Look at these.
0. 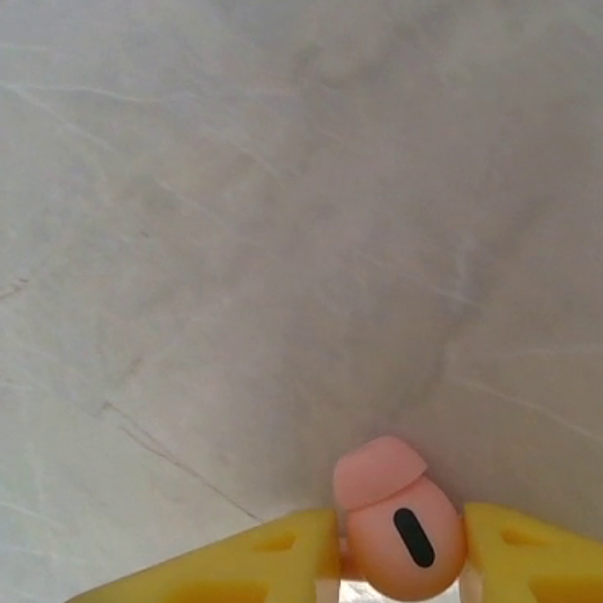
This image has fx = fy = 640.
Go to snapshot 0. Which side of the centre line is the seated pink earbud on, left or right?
right
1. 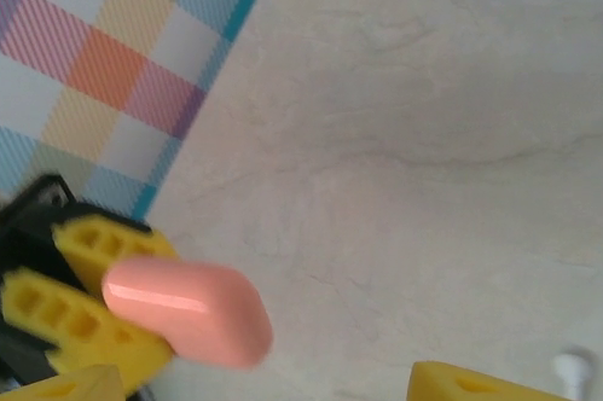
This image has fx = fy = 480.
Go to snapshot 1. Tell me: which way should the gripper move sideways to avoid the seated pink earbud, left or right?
right
